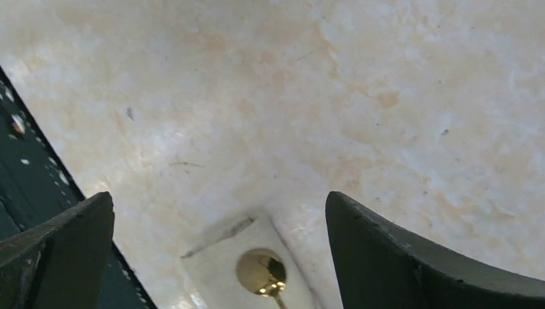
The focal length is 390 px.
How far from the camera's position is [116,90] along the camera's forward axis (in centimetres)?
34.1

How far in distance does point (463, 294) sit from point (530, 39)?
0.370 metres

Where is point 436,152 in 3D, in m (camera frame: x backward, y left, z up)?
(-0.360, -0.142, 0.002)

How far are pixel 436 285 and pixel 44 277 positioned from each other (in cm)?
8.3

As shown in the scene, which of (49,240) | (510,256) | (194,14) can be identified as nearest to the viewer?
(49,240)

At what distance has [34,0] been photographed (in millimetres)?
333

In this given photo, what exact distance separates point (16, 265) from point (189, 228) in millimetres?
281

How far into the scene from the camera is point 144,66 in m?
0.342

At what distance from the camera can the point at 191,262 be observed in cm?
32.2

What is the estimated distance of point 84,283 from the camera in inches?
4.37

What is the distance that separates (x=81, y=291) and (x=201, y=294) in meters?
0.229

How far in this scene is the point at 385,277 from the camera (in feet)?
0.322

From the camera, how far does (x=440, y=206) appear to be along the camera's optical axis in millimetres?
362

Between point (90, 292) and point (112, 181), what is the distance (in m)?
0.246

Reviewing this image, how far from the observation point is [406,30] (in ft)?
1.159

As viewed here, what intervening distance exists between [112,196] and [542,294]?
13.51 inches

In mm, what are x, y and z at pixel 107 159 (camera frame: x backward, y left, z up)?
(-344, 151, -4)

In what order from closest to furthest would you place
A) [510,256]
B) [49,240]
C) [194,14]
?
[49,240]
[194,14]
[510,256]

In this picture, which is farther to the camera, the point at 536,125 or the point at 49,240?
the point at 536,125

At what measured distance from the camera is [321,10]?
1.143 feet

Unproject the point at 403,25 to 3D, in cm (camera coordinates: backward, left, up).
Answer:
(-35.3, -11.3, 11.3)

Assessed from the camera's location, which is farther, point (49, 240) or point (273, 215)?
point (273, 215)
